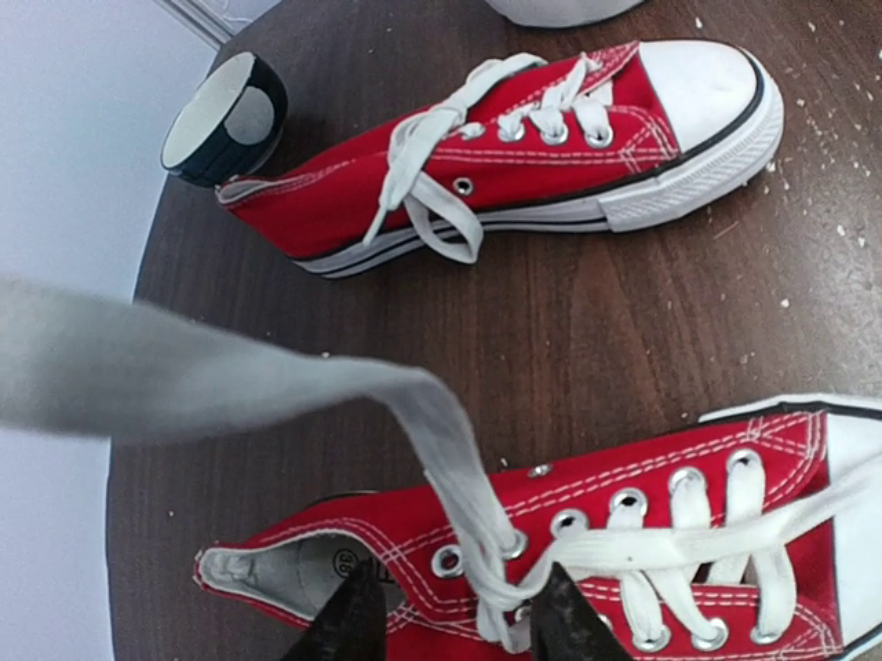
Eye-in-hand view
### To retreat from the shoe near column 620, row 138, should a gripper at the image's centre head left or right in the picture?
left

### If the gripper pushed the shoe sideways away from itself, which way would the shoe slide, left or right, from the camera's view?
right

